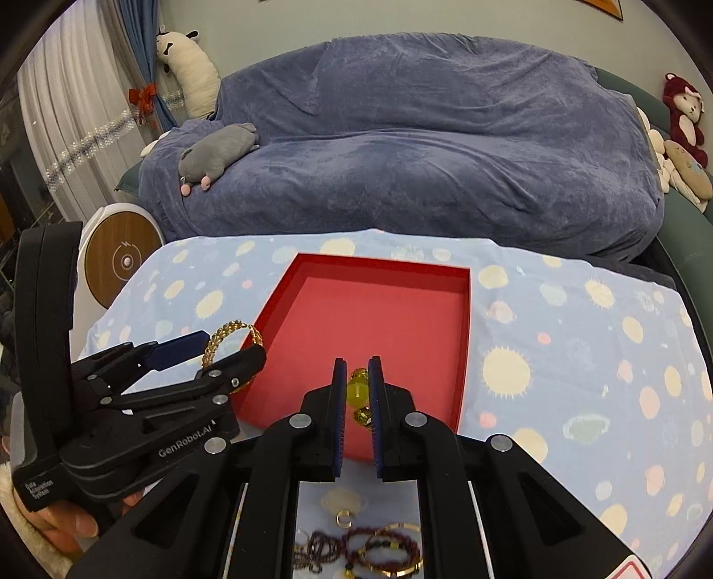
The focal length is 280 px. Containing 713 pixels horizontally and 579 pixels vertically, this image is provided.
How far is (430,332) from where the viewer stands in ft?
1.07

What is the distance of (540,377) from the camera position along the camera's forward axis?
0.26 m

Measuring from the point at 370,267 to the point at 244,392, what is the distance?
0.23m

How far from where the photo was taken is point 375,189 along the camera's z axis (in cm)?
80.5

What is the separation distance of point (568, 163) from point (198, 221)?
146.9 centimetres

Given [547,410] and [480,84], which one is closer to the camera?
[547,410]

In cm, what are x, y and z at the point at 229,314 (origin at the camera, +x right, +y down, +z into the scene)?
(-20.0, 2.3, 39.9)

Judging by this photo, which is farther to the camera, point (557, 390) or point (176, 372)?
point (176, 372)

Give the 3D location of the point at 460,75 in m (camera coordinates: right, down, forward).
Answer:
(0.429, -0.940, 0.810)

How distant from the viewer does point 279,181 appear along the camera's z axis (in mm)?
879

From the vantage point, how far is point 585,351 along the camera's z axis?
0.856 feet

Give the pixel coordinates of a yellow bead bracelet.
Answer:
[356,391]

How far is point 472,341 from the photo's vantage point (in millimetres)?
307

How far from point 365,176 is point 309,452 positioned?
854 millimetres

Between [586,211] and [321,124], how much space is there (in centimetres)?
114.6

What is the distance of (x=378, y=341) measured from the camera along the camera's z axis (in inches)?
13.06

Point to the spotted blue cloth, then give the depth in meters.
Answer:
(557, 356), 0.268 meters

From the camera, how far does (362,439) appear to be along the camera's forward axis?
0.25 m

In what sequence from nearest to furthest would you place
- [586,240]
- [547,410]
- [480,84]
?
[547,410] < [586,240] < [480,84]
